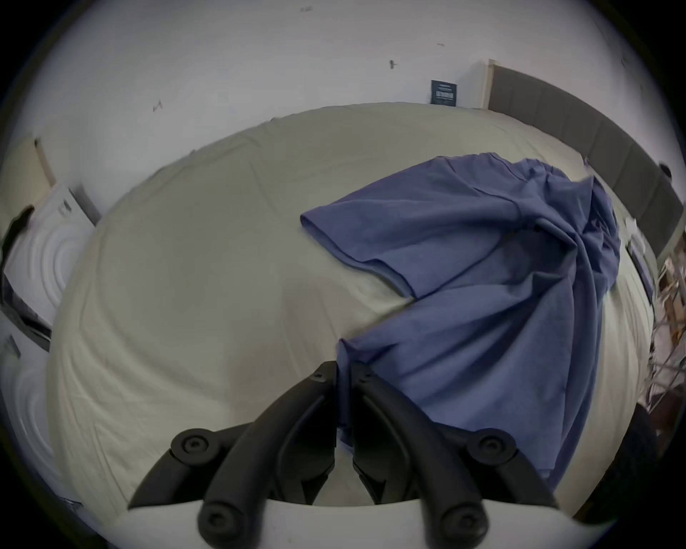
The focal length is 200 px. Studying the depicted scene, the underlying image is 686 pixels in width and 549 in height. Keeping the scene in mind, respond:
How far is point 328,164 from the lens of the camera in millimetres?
242

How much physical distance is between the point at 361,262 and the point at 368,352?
0.218ft

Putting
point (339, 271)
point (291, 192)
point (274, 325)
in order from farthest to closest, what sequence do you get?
point (291, 192) > point (339, 271) > point (274, 325)

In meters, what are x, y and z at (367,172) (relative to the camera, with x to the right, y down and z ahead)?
(0.028, -0.123, 0.221)

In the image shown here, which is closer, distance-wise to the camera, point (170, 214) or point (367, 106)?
point (170, 214)

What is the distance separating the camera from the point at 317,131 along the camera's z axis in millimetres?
357

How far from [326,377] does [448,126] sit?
0.565 metres

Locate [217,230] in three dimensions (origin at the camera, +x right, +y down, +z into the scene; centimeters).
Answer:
(-13.3, -4.8, 18.6)

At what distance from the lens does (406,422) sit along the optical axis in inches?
2.13

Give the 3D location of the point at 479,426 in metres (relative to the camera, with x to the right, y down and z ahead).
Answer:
(0.087, 0.096, 0.086)

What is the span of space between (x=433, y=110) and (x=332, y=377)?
82.2 centimetres

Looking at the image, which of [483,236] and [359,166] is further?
[359,166]

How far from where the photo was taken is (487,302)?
0.123 meters

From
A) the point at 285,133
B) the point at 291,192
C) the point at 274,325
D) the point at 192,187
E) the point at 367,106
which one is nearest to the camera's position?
the point at 274,325

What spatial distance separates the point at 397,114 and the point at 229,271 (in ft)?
1.898

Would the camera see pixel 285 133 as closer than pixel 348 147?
No

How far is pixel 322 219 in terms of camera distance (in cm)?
16.5

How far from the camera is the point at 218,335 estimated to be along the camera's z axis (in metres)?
0.121

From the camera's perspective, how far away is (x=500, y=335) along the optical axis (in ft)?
0.391

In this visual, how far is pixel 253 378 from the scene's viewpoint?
0.343 feet

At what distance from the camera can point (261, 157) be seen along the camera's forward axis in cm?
29.7

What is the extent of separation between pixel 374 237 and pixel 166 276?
21.1 cm

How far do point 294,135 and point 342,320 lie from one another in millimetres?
414
